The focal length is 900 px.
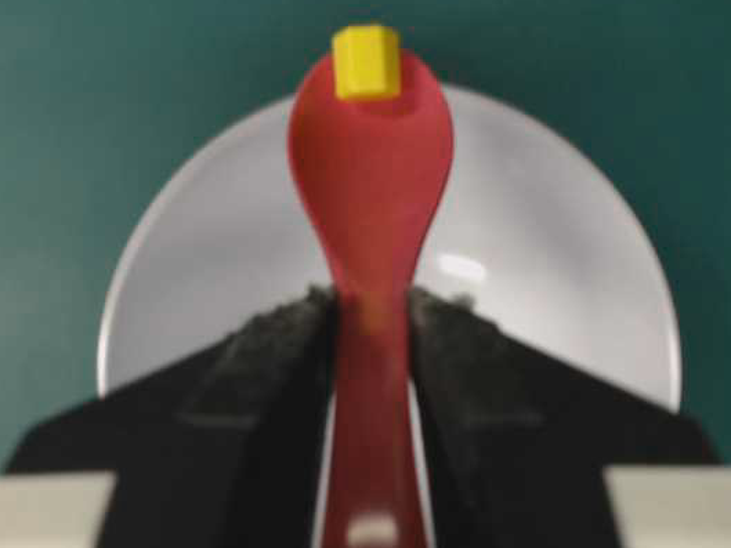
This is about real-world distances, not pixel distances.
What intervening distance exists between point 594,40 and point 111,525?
0.985 ft

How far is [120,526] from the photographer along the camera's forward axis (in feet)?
0.233

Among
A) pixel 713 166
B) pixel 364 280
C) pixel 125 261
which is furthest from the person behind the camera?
pixel 713 166

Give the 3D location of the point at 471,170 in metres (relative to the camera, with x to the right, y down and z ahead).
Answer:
(0.034, -0.033, 0.289)

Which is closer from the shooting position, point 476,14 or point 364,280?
point 364,280

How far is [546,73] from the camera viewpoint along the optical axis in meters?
0.330

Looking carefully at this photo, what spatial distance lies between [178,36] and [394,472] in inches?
9.07

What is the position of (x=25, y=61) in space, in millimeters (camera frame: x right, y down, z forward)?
(-126, -79, 336)

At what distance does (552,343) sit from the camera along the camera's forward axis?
28.4cm

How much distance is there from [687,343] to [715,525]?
0.835 feet

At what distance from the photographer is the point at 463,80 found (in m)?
0.330

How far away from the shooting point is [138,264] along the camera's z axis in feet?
0.864

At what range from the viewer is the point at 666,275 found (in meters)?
0.316

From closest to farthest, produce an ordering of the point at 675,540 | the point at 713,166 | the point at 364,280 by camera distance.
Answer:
the point at 675,540 → the point at 364,280 → the point at 713,166

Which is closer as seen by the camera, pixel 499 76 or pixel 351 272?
pixel 351 272

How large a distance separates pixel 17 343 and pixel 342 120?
0.194m

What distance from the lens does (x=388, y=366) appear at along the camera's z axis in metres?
0.160

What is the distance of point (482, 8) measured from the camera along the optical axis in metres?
0.334

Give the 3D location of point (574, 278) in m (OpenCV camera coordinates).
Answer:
(0.064, 0.001, 0.275)

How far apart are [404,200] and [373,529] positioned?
6.1 centimetres

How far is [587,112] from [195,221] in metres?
0.149

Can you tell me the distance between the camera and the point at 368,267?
0.547ft

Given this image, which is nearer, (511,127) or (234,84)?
(511,127)
